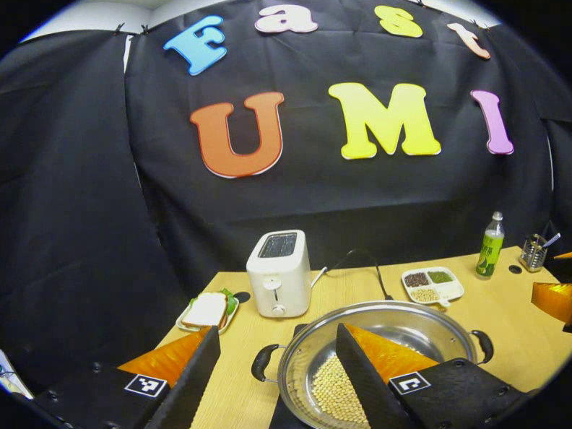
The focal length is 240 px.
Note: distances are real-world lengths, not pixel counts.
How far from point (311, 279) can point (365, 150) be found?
1.595 ft

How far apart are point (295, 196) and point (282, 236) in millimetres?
181

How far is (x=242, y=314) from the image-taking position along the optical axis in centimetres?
52.3

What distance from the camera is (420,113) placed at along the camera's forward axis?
62.2 centimetres

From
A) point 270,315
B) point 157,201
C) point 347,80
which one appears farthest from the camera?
point 157,201

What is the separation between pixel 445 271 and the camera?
0.54m

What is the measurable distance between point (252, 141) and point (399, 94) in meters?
0.54

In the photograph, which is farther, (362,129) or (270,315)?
(362,129)

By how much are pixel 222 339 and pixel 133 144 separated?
32.63 inches

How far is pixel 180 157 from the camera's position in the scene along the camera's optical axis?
2.378ft

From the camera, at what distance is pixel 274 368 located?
0.34 m

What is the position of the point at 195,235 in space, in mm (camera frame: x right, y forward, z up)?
(-334, 802, -85)

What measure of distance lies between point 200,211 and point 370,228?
1.908 ft

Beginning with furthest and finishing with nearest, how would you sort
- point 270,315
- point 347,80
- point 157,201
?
point 157,201
point 347,80
point 270,315

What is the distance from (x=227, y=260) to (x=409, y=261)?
673mm

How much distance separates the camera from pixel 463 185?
25.15 inches

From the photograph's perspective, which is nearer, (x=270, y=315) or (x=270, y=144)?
(x=270, y=315)

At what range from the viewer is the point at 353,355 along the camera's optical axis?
10.2 cm

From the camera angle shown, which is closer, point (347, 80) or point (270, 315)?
point (270, 315)

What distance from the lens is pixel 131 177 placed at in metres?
0.69

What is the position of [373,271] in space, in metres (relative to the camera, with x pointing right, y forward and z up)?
(0.272, 0.654, -0.194)

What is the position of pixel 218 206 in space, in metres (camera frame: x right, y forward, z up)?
(-0.228, 0.759, 0.031)

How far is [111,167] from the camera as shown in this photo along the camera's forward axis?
0.61 metres
